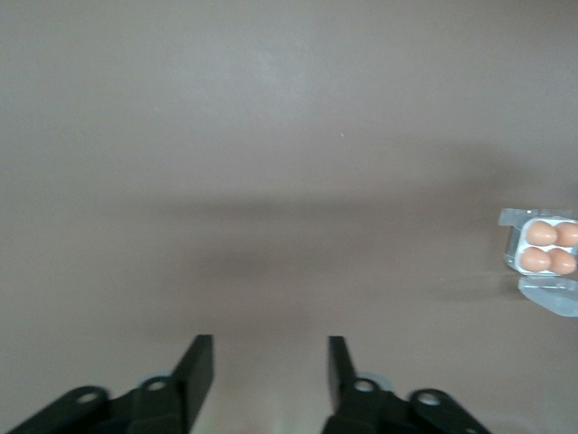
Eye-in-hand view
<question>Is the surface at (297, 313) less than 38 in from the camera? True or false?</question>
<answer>true</answer>
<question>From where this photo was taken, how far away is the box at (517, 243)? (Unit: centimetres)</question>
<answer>approx. 59 cm</answer>
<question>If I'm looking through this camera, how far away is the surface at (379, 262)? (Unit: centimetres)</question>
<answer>approx. 59 cm</answer>
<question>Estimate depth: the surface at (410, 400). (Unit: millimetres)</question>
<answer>approx. 112 mm</answer>
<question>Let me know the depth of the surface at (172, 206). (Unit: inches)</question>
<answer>approx. 21 in</answer>
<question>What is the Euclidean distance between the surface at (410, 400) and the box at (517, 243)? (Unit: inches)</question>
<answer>approx. 23 in</answer>
